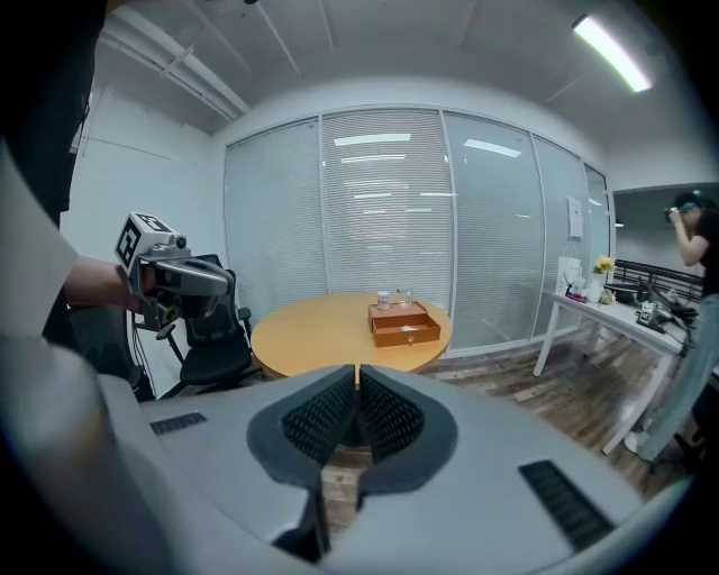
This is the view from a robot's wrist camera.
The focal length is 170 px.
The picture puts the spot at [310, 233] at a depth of 1.4 meters.
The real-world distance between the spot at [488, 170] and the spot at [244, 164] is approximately 2.3 meters.
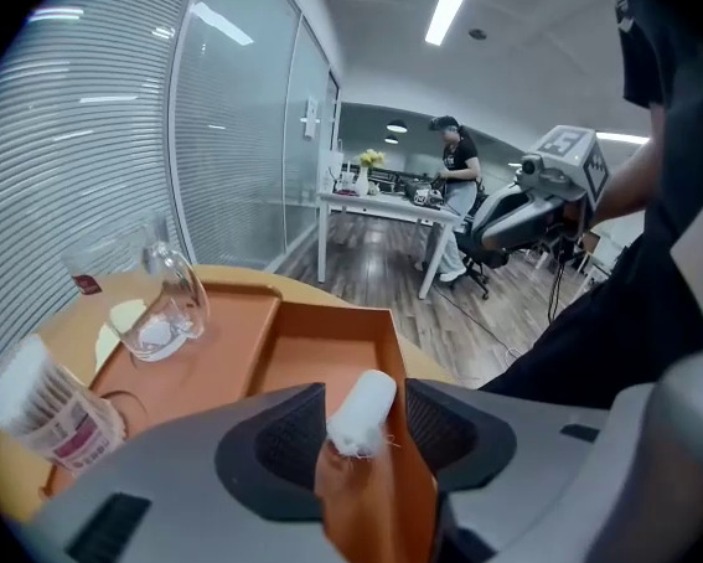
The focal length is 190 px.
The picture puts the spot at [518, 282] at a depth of 2.1 meters.
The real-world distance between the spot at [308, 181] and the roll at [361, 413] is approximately 2.5 meters.
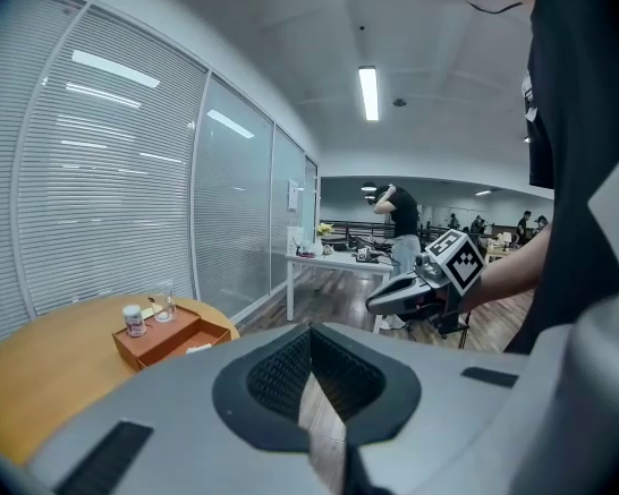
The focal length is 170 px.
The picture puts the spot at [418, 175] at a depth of 3.1 meters.
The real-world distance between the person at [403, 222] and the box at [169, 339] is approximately 1.9 meters.
